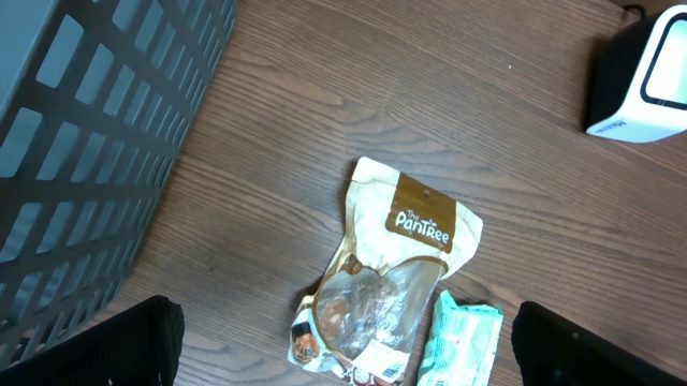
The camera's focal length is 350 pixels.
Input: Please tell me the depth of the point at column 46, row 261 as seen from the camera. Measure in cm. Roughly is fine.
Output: 18 cm, roughly.
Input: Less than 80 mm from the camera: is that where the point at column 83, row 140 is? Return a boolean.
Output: False
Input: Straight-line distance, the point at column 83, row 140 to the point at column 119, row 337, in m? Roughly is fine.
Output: Looks like 0.14 m.
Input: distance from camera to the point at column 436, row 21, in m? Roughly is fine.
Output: The depth is 0.40 m.
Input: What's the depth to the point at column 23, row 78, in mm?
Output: Maybe 118 mm.
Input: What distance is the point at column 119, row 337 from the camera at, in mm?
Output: It's about 73 mm away.
